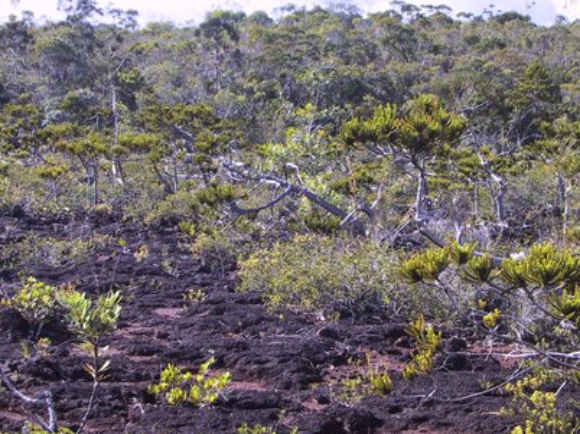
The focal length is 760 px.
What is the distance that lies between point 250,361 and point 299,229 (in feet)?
15.5

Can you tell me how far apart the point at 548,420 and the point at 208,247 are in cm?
700

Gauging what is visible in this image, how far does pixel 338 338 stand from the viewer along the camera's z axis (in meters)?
6.95

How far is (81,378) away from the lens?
5.85 meters

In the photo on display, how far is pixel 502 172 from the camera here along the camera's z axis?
1270cm

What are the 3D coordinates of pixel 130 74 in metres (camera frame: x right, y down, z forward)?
(-5.49, -4.93, 26.02)

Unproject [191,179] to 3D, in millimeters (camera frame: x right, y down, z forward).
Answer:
(-2046, -783, 15759)

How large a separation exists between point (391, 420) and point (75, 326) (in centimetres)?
244

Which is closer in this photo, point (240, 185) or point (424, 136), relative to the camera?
point (424, 136)

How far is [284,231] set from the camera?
38.0ft

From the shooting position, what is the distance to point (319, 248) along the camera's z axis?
860 cm

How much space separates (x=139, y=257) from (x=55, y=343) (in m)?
4.03

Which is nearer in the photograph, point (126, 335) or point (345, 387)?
point (345, 387)

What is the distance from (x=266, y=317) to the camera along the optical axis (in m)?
7.64

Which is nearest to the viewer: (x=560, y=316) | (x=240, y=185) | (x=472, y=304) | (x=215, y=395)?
(x=560, y=316)

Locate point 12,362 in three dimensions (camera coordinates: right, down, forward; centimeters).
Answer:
(-212, 111, 595)

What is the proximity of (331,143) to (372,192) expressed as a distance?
1927 mm

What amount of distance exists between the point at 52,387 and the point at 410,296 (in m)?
3.52

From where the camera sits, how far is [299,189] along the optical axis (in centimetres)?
851

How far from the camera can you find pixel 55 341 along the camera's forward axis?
6929 mm

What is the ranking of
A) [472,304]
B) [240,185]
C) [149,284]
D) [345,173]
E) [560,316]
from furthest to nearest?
[240,185] → [345,173] → [149,284] → [472,304] → [560,316]

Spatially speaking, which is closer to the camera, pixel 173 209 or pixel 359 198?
pixel 359 198

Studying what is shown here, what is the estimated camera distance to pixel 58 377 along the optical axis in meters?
5.79
